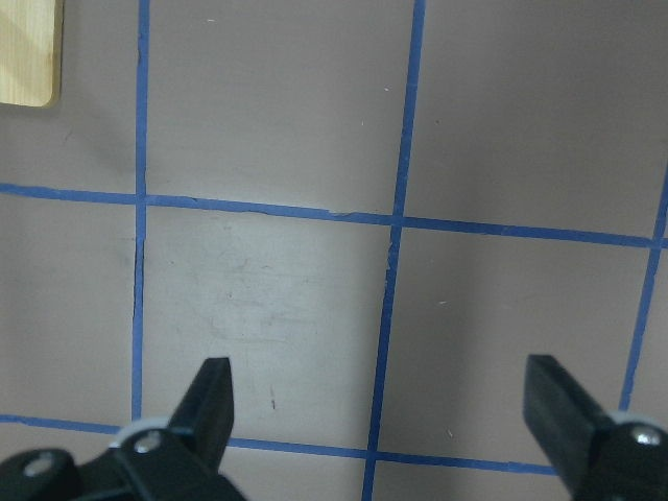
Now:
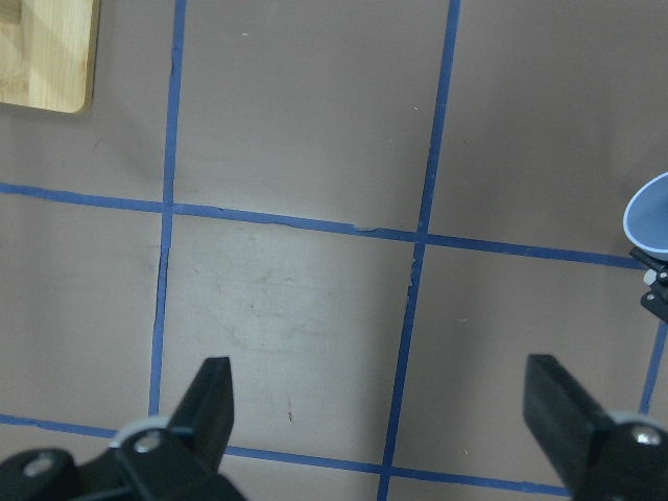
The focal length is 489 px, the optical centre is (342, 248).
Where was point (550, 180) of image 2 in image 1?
[525, 157]
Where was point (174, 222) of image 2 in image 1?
[148, 214]
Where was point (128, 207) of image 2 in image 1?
[102, 200]
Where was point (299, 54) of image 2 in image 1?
[266, 39]
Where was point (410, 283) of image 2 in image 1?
[388, 267]
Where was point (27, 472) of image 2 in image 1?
on the gripper
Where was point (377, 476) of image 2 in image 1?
[362, 461]
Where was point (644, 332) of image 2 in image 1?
[627, 307]
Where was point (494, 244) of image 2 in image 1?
[470, 225]
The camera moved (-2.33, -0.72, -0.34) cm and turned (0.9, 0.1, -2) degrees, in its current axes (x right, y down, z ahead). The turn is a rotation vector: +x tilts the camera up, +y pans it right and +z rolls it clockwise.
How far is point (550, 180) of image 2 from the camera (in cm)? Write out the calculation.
Same point in image 1: (525, 157)
Lens distortion: small
Corrected for the turn = (525, 157) rotated by (-0.9, -0.1, 2) degrees = (526, 171)
Disparity in x = 526 - 550 = -24 px
Pixels from centre = 526 - 342 = 184 px
Depth = (focal length * move right - pixels from centre * move ahead) / disparity = (489 * (-2.33) - 184 * (-0.34)) / (-24) = (-1139.37 - (-62.56)) / (-24) = -1076.81 / (-24) = 44.9 cm
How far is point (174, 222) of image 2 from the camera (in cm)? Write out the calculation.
Same point in image 1: (148, 214)
Lens distortion: small
Corrected for the turn = (148, 214) rotated by (-0.9, -0.1, 2) degrees = (148, 215)
Disparity in x = 148 - 174 = -26 px
Pixels from centre = 148 - 342 = -194 px
Depth = (focal length * move right - pixels from centre * move ahead) / disparity = (489 * (-2.33) - (-194) * (-0.34)) / (-26) = (-1139.37 - 65.96) / (-26) = -1205.33 / (-26) = 46.4 cm
